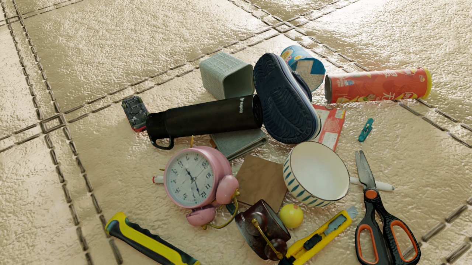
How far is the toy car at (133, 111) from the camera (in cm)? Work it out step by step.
Edge pixels: (130, 97), (144, 130)
Actual size across the line of sight ≈ 8.3 cm
Size in pixels = √((144 − 130)² + (130 − 97)²) = 36 px
Focal length ≈ 340 px
Distance = focal length × actual size / size in pixels = 340 × 8.3 / 36 = 78.4 cm
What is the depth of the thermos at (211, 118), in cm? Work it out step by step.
Edge pixels: (148, 134), (262, 107)
Actual size across the line of sight ≈ 24.1 cm
Size in pixels = √((262 − 148)² + (134 − 107)²) = 117 px
Distance = focal length × actual size / size in pixels = 340 × 24.1 / 117 = 70.0 cm
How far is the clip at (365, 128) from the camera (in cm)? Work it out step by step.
Edge pixels: (372, 118), (360, 142)
Actual size across the line of sight ≈ 5.6 cm
Size in pixels = √((372 − 360)² + (142 − 118)²) = 27 px
Distance = focal length × actual size / size in pixels = 340 × 5.6 / 27 = 70.5 cm
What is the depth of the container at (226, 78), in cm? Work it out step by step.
Edge pixels: (201, 75), (252, 75)
Actual size across the line of sight ≈ 12.6 cm
Size in pixels = 252 − 201 = 51 px
Distance = focal length × actual size / size in pixels = 340 × 12.6 / 51 = 84.0 cm
